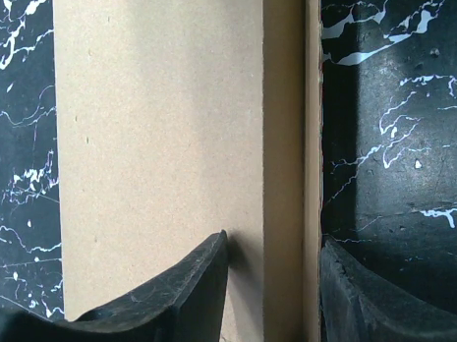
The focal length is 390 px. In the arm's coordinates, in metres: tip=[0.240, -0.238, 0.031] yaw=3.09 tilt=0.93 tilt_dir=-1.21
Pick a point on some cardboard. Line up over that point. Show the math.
Cardboard: at (183, 82)
Going straight down, the gripper lands at: (273, 247)
Offset right in the picture ≈ -0.035 m
Offset up in the picture ≈ 0.064 m
Picture right, in the arm's axes = (cos(yaw), sin(yaw)) = (cos(3.09), sin(3.09)) = (-0.999, 0.052)
Picture up, in the arm's axes = (-sin(yaw), cos(yaw)) = (-0.052, -0.999)
Move = offset right · picture right + offset up · picture up = -0.035 · (-0.999, 0.052) + 0.064 · (-0.052, -0.999) = (0.032, -0.066) m
Goal = tip + move = (0.240, -0.238) + (0.032, -0.066) = (0.272, -0.304) m
Distance to move = √(0.032² + (-0.066)²) = 0.073 m
Lined up already (within 0.02 m)? 0.073 ≥ 0.02, so no
